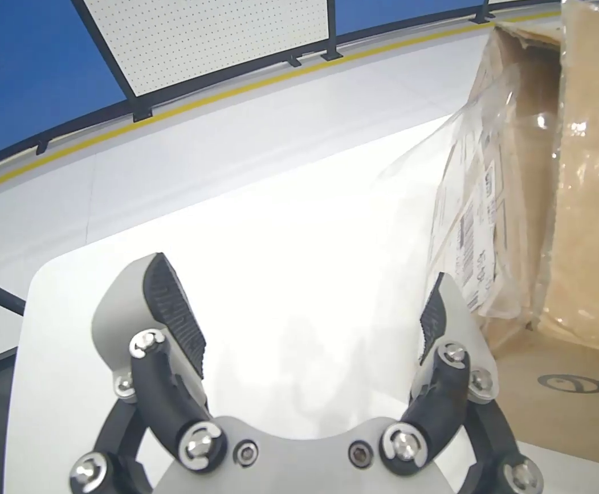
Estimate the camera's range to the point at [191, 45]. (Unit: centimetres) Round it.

Looks like 182 centimetres.

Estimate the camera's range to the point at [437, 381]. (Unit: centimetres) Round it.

Looks like 7 centimetres.

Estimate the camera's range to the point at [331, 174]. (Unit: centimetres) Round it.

Looks like 36 centimetres.

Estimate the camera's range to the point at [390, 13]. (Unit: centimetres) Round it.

Looks like 210 centimetres.

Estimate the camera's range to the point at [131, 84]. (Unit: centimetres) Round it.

Looks like 184 centimetres.

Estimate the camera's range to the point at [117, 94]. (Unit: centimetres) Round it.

Looks like 185 centimetres.

